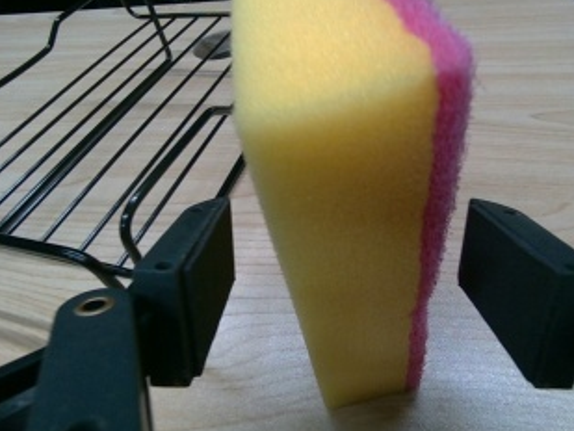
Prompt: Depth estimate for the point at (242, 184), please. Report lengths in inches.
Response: 7.9

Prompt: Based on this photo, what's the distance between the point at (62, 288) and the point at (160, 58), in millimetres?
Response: 204

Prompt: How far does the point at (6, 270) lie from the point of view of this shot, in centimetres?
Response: 19.2

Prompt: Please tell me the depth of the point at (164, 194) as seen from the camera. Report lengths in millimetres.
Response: 208

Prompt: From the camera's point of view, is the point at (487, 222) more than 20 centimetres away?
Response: nope

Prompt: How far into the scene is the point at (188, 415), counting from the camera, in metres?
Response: 0.132

